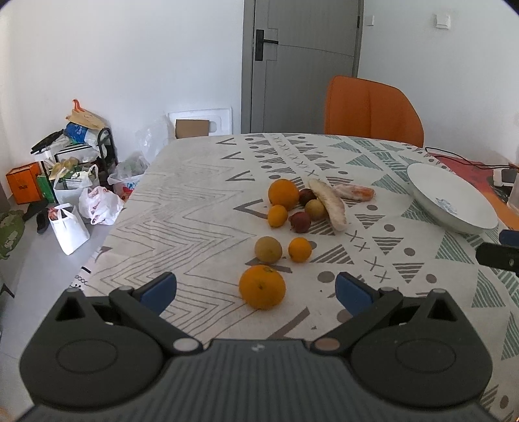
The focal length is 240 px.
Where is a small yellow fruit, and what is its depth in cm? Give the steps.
Pixel: (278, 214)
Edge pixels: (277, 204), (277, 227)
Size in the image = 227 - 204 = 23 px
Physical size ≈ 2.6 cm
Distance from the camera = focal length * physical size / size in the image = 240 * 2.6 / 23 = 27.1 cm
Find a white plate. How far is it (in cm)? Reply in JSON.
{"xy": [447, 197], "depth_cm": 36.1}
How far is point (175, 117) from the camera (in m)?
1.54
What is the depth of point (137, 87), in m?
1.37
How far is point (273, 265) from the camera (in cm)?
24.1
